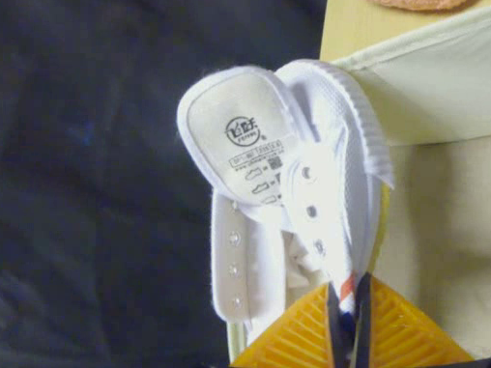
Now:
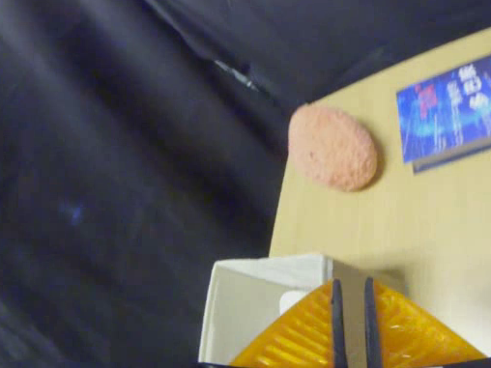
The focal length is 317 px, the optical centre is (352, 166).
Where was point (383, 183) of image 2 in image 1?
[485, 3]
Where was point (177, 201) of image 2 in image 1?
[178, 67]
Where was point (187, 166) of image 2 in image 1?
[192, 23]
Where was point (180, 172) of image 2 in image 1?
[181, 31]
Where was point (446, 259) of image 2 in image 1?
out of view
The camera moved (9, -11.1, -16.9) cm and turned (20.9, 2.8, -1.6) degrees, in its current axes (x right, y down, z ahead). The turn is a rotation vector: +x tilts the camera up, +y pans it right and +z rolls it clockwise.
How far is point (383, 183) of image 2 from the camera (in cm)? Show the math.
Match in image 1: (485, 3)
Lens distortion: too large to triangulate
Depth ≈ 51.5 cm
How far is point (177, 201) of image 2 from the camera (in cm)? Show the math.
Match in image 1: (178, 67)
Lens distortion: too large to triangulate
Depth ≈ 60.7 cm
